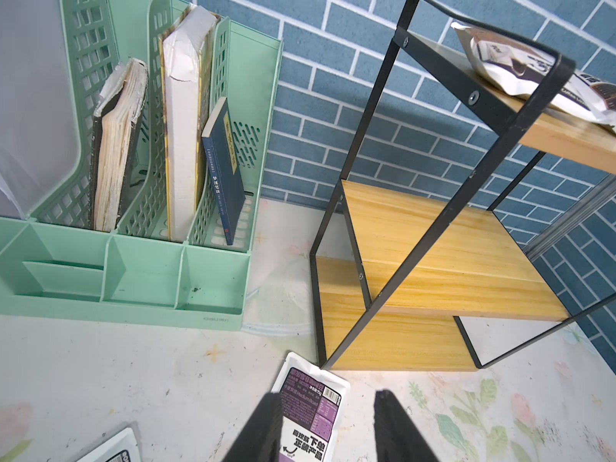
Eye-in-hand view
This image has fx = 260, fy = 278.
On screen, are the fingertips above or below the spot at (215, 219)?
Below.

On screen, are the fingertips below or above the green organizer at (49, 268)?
Below.

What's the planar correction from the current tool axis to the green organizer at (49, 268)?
12.4 in left, then 2.5 in down.

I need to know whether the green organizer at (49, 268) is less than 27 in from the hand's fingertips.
Yes.

